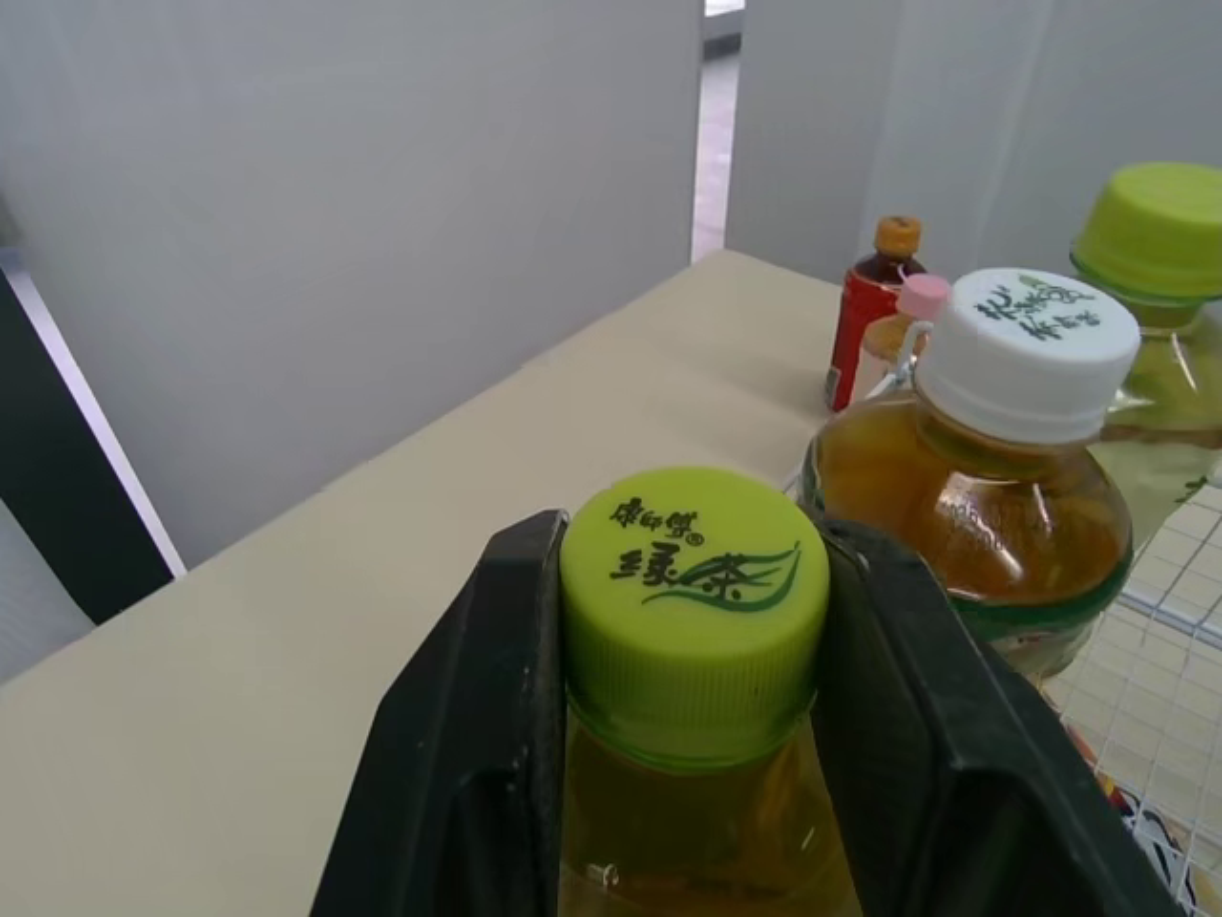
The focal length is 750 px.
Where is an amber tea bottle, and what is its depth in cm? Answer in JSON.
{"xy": [969, 467], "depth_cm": 11.8}
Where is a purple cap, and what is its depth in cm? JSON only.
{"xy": [919, 304], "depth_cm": 42.8}
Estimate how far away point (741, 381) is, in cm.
61.4
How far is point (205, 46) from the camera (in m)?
0.496
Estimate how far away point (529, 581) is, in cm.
7.4
